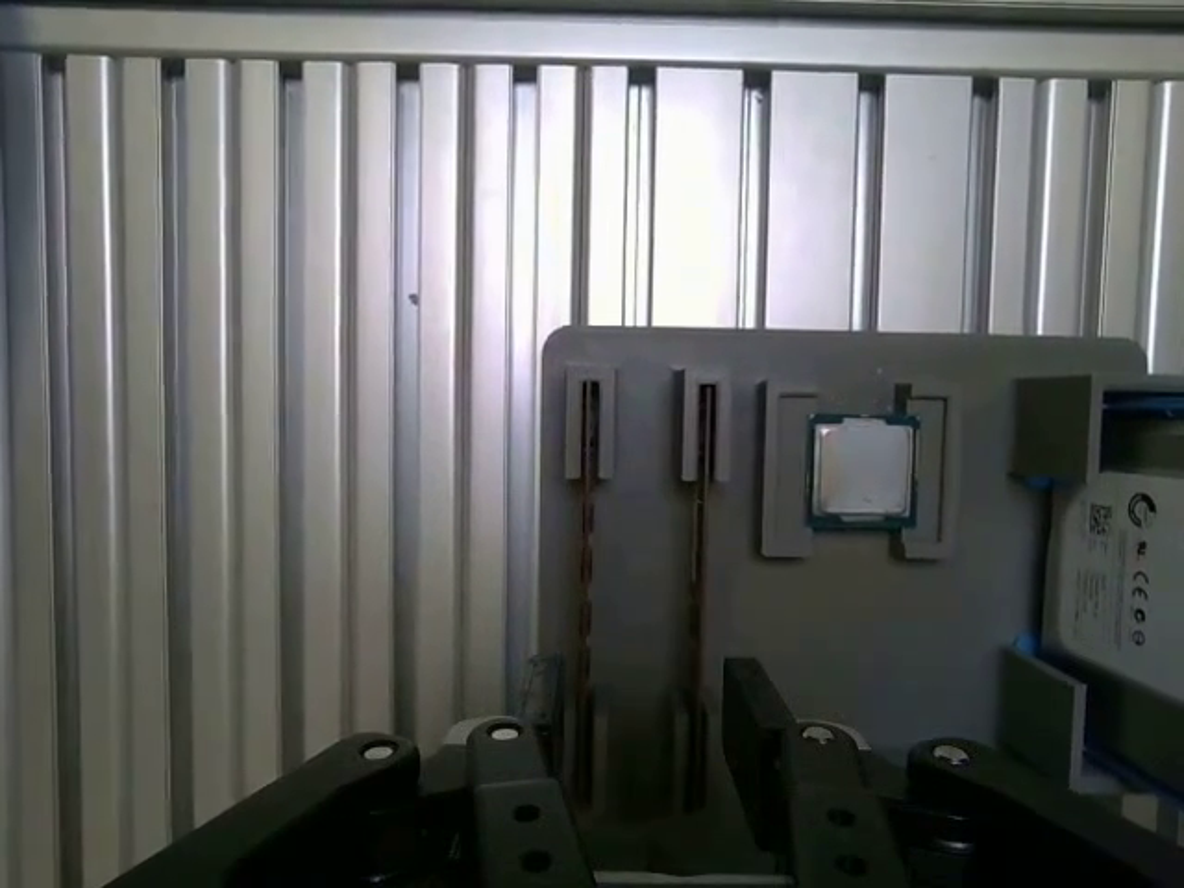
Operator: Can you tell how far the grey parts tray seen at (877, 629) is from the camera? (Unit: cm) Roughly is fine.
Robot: 25
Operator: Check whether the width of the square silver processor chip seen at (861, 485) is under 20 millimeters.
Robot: no
